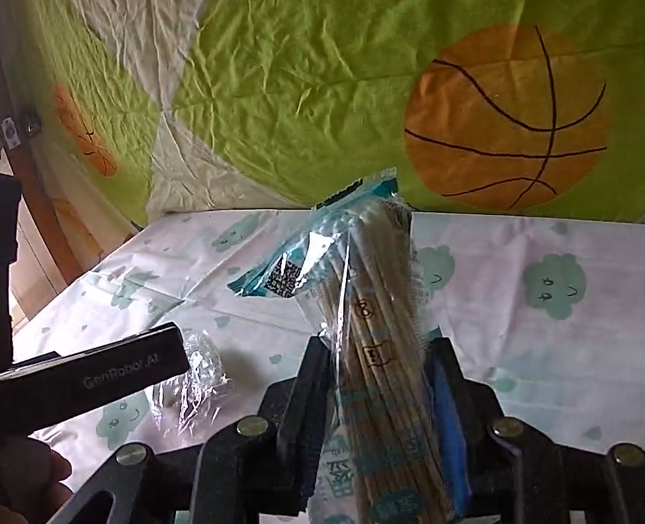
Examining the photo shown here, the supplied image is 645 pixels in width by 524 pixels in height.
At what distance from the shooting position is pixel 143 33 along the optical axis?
0.33m

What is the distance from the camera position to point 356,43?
24.6 centimetres

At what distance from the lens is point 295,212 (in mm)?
414

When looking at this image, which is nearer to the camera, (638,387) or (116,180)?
(638,387)

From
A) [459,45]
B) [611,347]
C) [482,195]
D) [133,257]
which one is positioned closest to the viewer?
[611,347]

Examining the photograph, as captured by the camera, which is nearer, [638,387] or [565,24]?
[638,387]

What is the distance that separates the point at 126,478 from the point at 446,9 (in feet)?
0.86

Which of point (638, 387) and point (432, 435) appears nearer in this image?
point (432, 435)

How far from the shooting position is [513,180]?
0.27 metres

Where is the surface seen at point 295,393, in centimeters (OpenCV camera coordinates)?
(-0.7, 3.0, 9.1)

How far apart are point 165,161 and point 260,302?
0.802 ft

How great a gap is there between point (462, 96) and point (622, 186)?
0.14 metres

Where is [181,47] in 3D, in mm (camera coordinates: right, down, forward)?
(-134, -191, 318)

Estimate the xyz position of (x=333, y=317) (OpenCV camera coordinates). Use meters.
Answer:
(0.003, 0.016, 0.113)

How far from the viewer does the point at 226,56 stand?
301 millimetres

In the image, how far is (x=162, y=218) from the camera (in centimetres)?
54.1

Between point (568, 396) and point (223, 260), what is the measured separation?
0.31 metres

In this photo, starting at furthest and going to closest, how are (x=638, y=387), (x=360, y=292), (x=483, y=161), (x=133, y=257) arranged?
(x=133, y=257) → (x=483, y=161) → (x=638, y=387) → (x=360, y=292)

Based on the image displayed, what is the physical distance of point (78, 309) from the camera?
0.37 meters

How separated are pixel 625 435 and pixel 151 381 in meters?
0.20

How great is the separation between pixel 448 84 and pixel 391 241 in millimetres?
176

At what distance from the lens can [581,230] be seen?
25.8 centimetres

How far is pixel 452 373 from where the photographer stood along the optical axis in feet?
0.30
